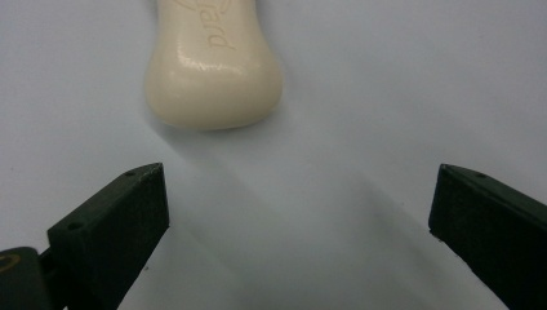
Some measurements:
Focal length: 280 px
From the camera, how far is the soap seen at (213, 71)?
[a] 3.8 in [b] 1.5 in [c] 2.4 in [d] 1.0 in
a

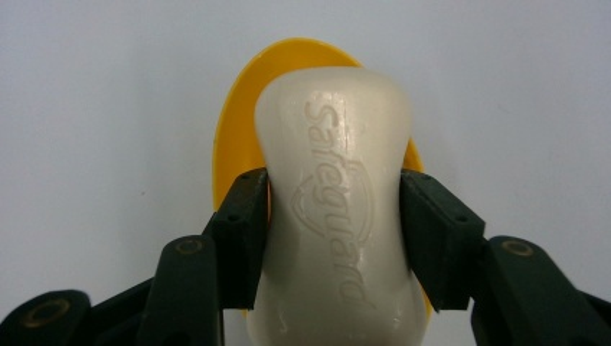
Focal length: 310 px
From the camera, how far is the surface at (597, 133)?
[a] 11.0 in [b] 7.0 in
b

